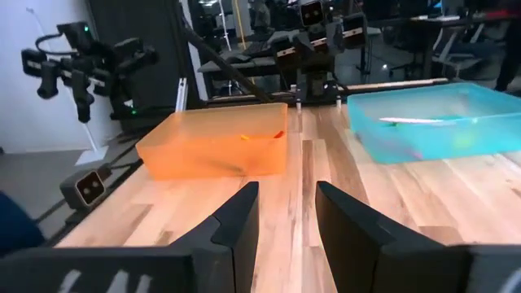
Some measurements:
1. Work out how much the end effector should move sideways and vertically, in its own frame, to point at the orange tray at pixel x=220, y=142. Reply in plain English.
Shift 8.2 centimetres left and 8.1 centimetres down.
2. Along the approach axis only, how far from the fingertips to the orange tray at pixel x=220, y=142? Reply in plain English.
Roughly 29.0 centimetres.
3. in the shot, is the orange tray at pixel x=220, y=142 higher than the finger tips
Yes.
